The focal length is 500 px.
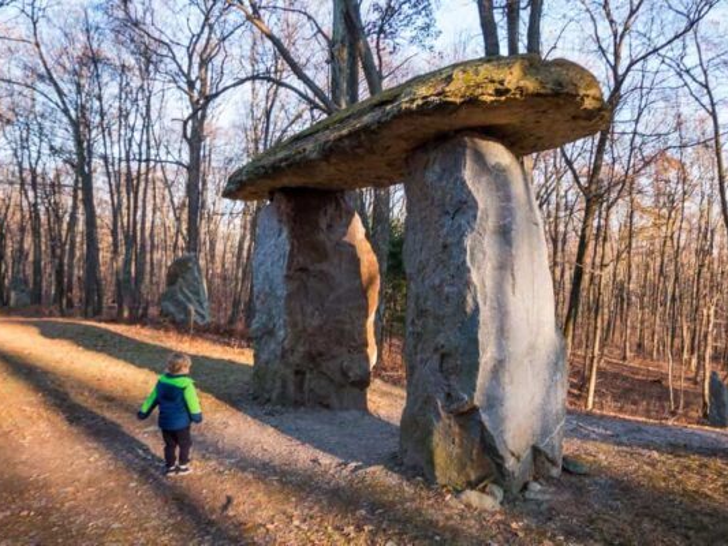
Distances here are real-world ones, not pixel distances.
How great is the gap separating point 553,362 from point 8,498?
4592 millimetres

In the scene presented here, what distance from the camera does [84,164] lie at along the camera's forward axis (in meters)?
17.1

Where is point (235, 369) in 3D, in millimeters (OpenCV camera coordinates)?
(-2362, 1775, 9333)

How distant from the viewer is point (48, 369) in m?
8.36

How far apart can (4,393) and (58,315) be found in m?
12.4

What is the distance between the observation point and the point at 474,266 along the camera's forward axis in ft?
13.7

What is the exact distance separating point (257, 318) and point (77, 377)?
325 centimetres

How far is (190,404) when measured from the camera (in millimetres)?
4431

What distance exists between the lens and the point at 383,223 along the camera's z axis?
1067 cm

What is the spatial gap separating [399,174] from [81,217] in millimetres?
35115

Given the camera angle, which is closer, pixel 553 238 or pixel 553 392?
pixel 553 392

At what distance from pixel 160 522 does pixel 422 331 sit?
252 cm

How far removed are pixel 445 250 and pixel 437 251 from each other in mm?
109

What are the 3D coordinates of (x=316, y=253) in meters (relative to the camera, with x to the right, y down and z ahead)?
(-0.66, -0.27, 6.97)

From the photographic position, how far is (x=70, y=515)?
3.75m

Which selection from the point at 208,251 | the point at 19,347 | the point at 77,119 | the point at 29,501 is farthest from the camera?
the point at 208,251

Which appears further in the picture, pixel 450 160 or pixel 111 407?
pixel 111 407

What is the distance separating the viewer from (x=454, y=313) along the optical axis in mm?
4235

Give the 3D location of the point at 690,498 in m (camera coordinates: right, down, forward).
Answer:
(2.62, 1.81, 3.99)

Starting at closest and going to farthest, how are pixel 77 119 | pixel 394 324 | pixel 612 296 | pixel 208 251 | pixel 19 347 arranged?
pixel 19 347 → pixel 394 324 → pixel 77 119 → pixel 612 296 → pixel 208 251

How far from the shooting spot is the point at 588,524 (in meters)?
3.55

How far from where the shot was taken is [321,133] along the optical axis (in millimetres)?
5198

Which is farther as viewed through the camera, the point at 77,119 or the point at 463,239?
the point at 77,119
